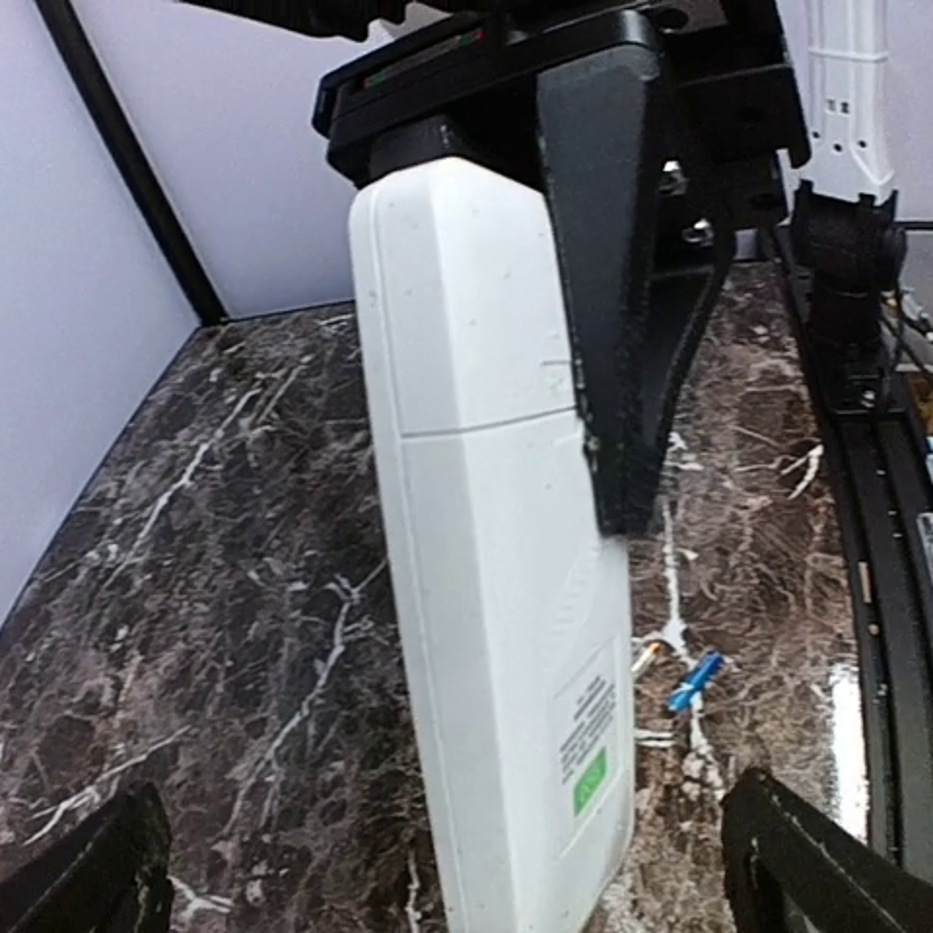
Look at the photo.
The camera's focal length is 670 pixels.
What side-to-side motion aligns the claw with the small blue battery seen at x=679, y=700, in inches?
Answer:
right: 5.2 in
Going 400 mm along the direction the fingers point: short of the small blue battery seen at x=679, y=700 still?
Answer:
no
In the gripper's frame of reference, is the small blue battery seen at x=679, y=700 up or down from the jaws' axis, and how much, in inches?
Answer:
down: 6.5 in
